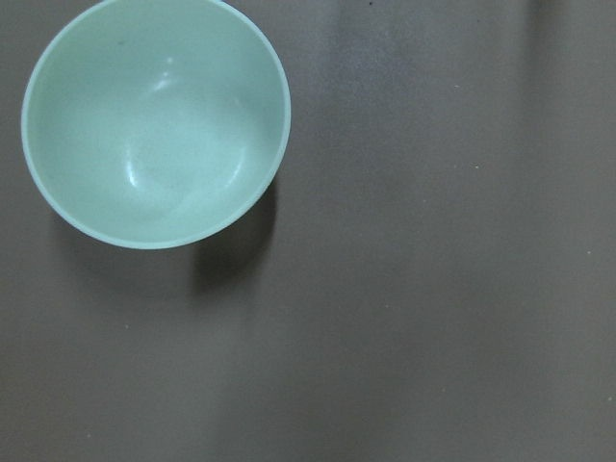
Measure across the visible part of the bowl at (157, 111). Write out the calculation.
Physical span: about 13.3 cm
Edge pixels: (21, 124), (289, 124)
Span in pixels = 289 - 21 = 268 px
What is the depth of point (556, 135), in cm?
27.4
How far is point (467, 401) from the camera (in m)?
0.255
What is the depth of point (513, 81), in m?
0.278
